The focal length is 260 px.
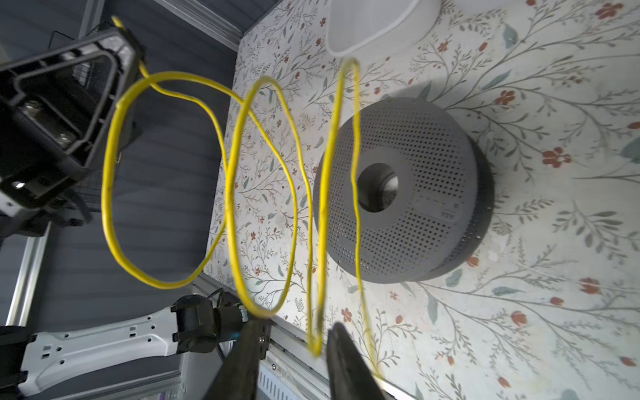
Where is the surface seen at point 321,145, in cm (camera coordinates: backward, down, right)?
(-47.3, -9.5, -0.1)

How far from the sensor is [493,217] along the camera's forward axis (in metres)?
0.282

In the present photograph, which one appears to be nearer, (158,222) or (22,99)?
(22,99)

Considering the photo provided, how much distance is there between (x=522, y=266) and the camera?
0.863 feet

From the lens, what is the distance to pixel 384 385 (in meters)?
0.332

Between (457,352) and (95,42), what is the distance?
38.2 centimetres

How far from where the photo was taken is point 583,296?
9.26 inches

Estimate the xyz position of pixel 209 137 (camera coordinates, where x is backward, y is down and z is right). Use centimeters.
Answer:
(-79.3, -19.1, -36.1)

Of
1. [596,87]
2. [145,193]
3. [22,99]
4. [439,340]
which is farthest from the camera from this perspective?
[145,193]

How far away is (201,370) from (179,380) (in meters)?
0.154

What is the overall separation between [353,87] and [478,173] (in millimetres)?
266

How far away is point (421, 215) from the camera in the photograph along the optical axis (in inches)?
10.39

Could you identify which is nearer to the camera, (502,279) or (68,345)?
(502,279)

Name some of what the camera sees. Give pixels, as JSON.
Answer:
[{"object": "yellow cable", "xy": [104, 198]}]

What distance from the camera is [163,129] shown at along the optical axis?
27.31 inches

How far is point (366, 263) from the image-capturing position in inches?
11.68

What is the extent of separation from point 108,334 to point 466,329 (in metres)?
0.496

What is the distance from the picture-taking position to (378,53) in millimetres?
378
